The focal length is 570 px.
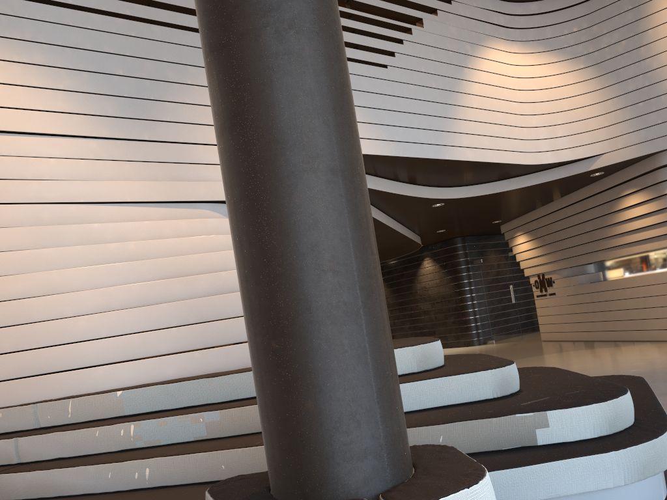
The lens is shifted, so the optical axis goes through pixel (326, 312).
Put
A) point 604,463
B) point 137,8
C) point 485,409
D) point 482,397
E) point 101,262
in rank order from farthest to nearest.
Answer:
1. point 137,8
2. point 101,262
3. point 482,397
4. point 485,409
5. point 604,463

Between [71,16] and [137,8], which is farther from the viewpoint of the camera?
[137,8]

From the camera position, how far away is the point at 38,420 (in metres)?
3.70

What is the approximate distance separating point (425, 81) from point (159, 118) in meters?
3.54

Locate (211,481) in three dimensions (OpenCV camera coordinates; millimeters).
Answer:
(-614, 901, 3053)

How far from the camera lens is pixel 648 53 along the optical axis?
7696 millimetres

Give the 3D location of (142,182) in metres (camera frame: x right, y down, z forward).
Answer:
(-1.52, -1.06, 4.72)

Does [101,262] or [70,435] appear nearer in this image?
[70,435]

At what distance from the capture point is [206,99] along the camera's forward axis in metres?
5.21

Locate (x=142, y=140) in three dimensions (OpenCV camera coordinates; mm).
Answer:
(-1555, -1448, 4857)

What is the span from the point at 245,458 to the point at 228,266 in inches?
72.7

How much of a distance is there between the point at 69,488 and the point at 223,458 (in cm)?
96

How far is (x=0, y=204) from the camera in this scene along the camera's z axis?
4129mm

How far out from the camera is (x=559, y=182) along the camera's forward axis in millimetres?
8907

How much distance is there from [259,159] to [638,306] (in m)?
9.68

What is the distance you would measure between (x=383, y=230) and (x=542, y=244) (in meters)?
3.86

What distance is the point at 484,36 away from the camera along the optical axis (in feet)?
25.6

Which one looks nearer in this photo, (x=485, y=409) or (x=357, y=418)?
(x=357, y=418)

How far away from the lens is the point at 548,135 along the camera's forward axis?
8.24 m

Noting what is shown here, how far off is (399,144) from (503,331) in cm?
818

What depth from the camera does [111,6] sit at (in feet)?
15.7

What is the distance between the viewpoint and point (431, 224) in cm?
1120

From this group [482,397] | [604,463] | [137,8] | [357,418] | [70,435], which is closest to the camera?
[357,418]
